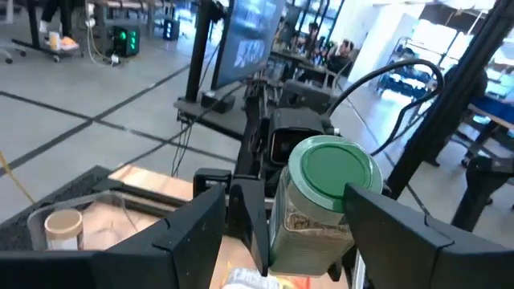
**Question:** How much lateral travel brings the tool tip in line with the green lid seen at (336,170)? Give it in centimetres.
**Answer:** Right 2.4 cm

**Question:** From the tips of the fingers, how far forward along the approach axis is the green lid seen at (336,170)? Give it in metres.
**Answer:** 0.009 m

